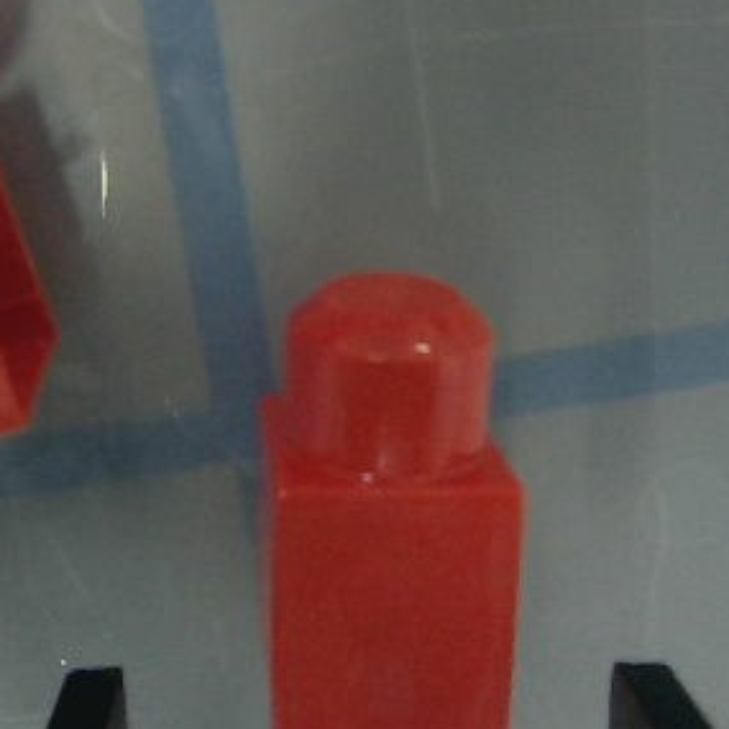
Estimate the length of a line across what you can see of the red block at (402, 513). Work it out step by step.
Real size ~ 3.0 cm
Endpoints: (266, 517), (519, 511)
Size in pixels = sqrt((519 - 266)**2 + (517 - 511)**2) = 253 px
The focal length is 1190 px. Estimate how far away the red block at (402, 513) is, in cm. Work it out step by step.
Distance = focal length * real size / size in pixels = 1190 * 3.0 / 253 = 14.1 cm
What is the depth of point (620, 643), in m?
0.197
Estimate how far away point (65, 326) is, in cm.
17.2
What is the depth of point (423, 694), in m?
0.147
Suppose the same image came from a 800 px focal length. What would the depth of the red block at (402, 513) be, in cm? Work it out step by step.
Distance = focal length * real size / size in pixels = 800 * 3.0 / 253 = 9.5 cm
